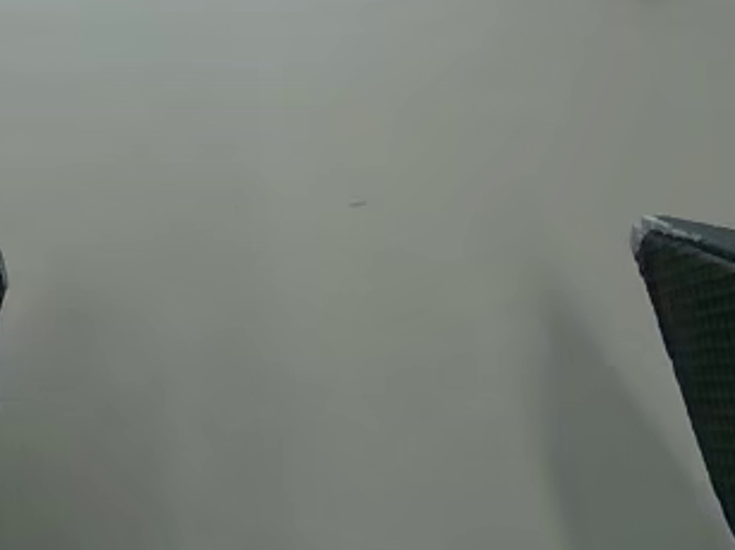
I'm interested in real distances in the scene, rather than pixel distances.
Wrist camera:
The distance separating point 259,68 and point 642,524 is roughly 8.2cm.
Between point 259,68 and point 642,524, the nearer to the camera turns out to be point 642,524.
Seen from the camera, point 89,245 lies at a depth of 11.6cm.
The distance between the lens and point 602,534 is 10.5cm.
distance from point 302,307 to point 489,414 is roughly 2.5cm
